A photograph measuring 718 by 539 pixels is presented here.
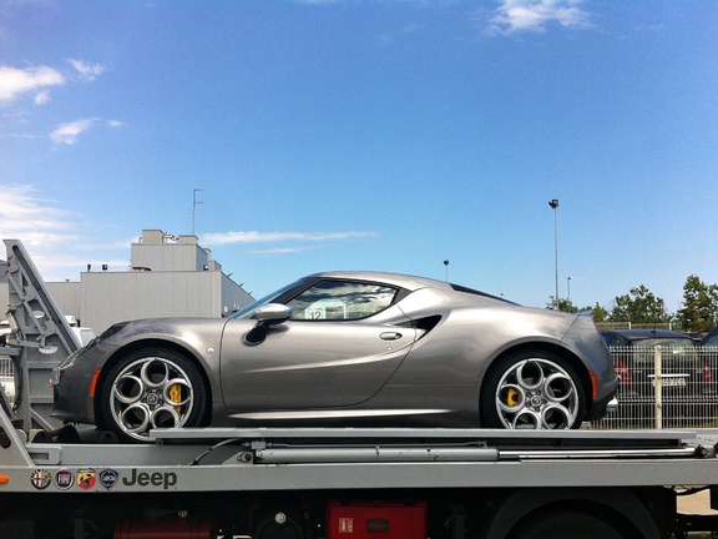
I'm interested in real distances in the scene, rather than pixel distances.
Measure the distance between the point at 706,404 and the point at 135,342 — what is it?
8687mm

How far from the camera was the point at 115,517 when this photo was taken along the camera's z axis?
3644mm

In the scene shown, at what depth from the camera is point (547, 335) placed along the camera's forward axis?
4.06m

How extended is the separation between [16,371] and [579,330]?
3690mm

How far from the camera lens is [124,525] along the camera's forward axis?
11.9 feet

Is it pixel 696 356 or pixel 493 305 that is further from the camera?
pixel 696 356

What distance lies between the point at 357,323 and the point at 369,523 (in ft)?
3.64

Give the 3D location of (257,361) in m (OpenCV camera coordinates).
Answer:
(-0.58, 0.52, 3.87)

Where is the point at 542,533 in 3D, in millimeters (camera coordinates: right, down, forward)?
(965, 1385, 3581)

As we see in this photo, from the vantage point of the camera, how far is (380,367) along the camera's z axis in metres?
3.89

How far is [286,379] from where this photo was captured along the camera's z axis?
3.84 meters

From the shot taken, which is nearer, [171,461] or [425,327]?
[171,461]

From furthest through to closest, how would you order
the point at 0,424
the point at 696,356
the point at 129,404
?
the point at 696,356, the point at 129,404, the point at 0,424

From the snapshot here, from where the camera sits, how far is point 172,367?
3928 mm

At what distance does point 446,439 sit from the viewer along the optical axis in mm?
3497

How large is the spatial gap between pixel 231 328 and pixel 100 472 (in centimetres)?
106

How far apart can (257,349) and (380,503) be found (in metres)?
1.08

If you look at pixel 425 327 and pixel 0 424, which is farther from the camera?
pixel 425 327

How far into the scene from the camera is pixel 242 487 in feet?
10.8

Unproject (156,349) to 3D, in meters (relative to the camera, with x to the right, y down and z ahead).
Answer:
(-1.18, 0.47, 3.95)

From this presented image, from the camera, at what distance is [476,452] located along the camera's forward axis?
134 inches

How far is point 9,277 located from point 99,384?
1223 millimetres

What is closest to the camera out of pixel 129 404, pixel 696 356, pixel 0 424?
pixel 0 424
